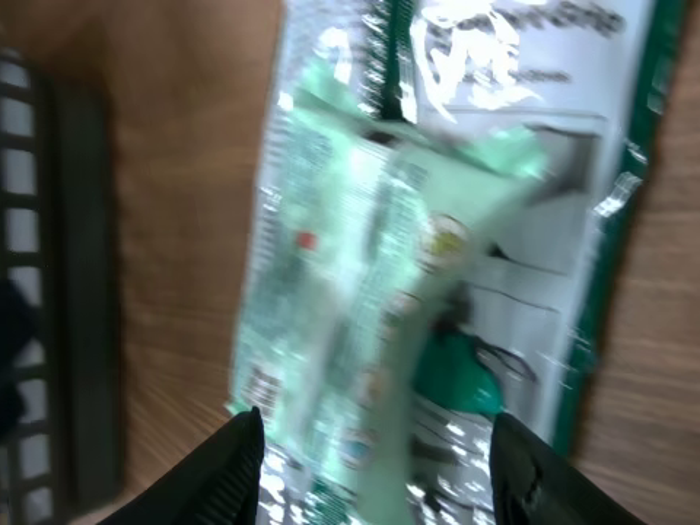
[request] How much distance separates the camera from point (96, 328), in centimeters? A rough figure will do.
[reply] Approximately 33 cm.
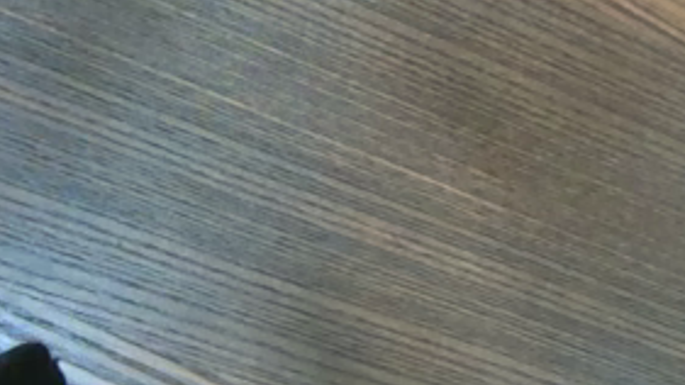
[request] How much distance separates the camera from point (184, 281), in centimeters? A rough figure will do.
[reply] Approximately 20 cm.
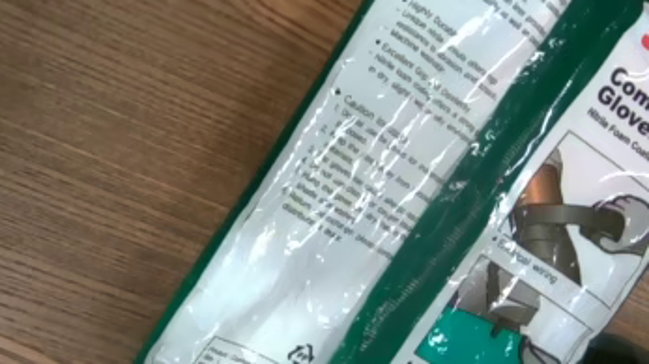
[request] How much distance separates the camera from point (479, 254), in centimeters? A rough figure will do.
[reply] Approximately 20 cm.
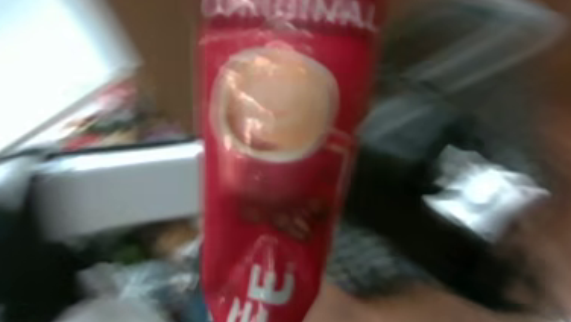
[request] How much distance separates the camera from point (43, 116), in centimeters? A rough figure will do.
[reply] Approximately 244 cm.
